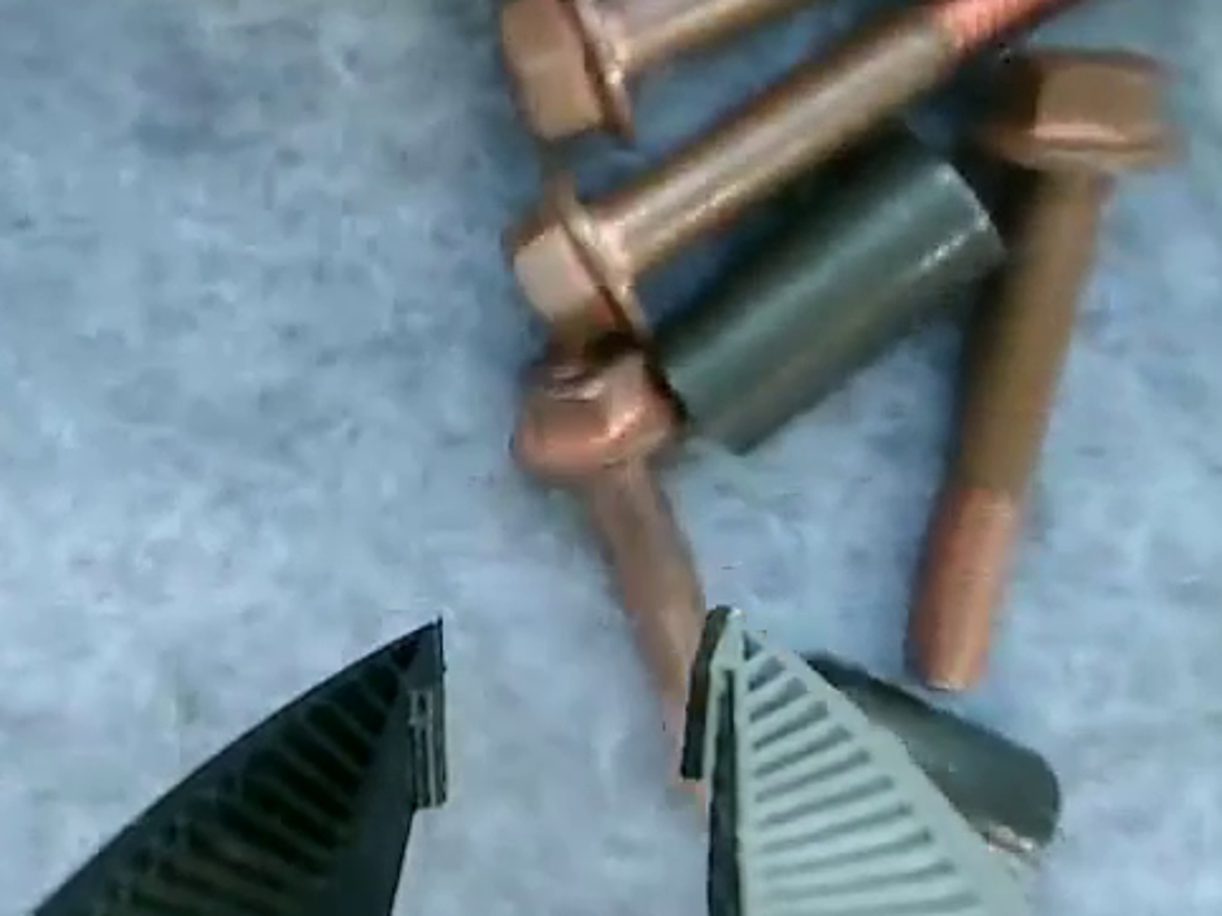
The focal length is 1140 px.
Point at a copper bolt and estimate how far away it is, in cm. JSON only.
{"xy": [1079, 120], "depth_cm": 10.8}
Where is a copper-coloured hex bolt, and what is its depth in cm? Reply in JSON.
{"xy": [580, 44], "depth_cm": 10.6}
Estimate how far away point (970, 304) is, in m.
0.13
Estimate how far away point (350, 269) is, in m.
0.13
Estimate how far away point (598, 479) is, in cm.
13.1
